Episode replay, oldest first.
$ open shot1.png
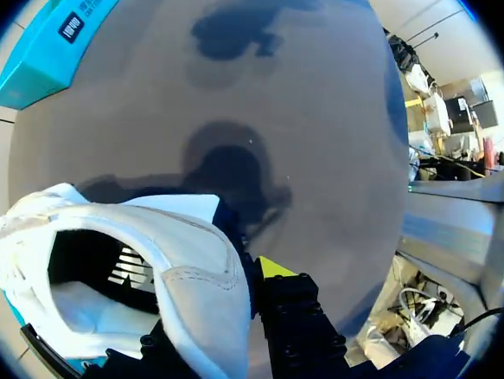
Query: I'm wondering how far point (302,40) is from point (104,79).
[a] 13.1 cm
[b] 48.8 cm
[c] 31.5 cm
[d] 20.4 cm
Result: [c] 31.5 cm
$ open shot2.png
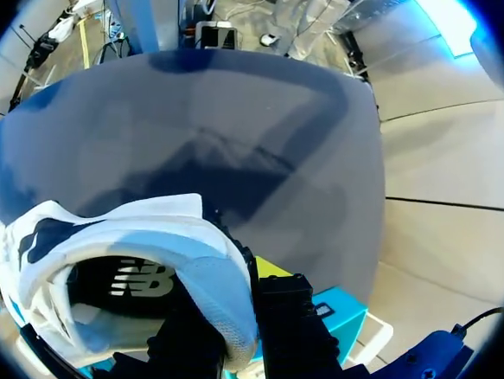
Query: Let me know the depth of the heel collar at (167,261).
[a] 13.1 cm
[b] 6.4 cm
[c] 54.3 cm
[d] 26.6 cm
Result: [b] 6.4 cm
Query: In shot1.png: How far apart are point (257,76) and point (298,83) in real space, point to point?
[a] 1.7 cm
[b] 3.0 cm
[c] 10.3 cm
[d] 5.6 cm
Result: [d] 5.6 cm
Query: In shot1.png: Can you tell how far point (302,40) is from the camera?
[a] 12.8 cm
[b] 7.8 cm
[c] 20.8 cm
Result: [c] 20.8 cm
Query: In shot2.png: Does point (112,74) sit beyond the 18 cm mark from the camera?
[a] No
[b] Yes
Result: [b] Yes
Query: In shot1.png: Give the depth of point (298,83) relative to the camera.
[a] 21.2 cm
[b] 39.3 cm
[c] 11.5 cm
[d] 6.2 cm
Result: [a] 21.2 cm
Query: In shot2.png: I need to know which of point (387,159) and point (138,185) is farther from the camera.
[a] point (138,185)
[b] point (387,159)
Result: [b] point (387,159)
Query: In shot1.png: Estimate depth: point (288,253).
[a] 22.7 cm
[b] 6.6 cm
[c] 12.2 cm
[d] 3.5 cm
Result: [a] 22.7 cm
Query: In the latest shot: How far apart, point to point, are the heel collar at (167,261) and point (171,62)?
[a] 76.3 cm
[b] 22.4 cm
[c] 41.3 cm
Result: [c] 41.3 cm
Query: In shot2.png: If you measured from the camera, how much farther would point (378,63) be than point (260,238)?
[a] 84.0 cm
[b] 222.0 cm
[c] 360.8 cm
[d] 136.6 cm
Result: [a] 84.0 cm
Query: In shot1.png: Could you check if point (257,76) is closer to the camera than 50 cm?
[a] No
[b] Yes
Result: [b] Yes
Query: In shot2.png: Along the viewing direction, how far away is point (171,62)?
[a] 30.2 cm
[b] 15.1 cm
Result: [a] 30.2 cm
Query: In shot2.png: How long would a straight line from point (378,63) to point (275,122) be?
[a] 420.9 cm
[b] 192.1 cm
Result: [b] 192.1 cm
